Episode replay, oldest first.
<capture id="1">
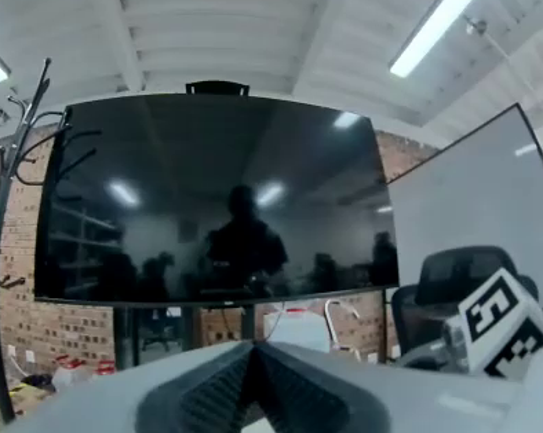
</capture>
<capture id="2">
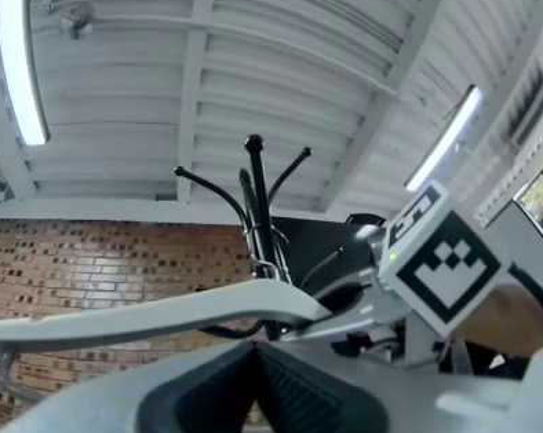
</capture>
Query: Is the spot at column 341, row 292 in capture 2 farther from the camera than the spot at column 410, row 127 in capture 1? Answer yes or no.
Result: no
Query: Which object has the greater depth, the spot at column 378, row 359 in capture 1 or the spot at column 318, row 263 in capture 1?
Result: spot at column 378, row 359 in capture 1
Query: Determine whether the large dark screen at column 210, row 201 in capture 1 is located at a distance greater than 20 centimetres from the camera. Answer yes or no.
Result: yes
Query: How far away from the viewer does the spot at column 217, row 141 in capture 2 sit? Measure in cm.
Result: 152.9
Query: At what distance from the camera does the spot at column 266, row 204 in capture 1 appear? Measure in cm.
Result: 57.7
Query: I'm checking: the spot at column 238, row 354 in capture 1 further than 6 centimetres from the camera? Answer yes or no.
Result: yes
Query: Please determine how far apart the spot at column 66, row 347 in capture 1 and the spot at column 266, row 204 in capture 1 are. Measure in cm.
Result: 157.8
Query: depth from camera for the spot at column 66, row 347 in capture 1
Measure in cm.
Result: 80.1
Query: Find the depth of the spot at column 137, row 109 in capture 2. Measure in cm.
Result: 119.6
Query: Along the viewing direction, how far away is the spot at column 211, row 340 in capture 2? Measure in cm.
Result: 95.0
